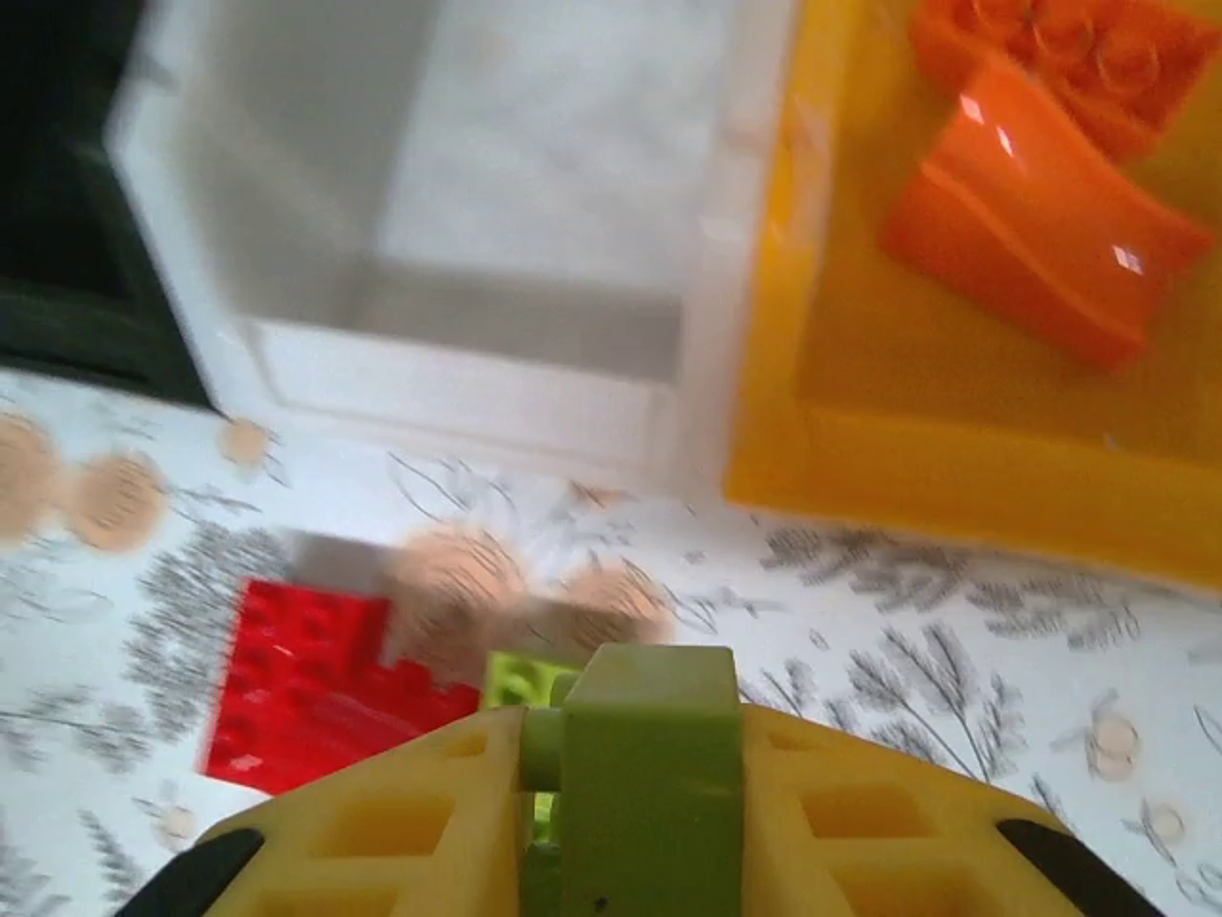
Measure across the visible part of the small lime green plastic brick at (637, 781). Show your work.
Actual span ~ 1.9 cm
Edge pixels: (558, 781), (743, 781)
Span in the image = 743 - 558 = 185 px
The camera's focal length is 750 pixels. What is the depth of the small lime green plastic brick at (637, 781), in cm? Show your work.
Distance from the camera = focal length * actual span / span in the image = 750 * 1.9 / 185 = 7.7 cm
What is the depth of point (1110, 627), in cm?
17.3
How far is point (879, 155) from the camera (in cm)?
19.6
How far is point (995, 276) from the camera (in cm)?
17.1
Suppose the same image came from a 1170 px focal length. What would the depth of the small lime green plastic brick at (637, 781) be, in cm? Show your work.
Distance from the camera = focal length * actual span / span in the image = 1170 * 1.9 / 185 = 12.0 cm
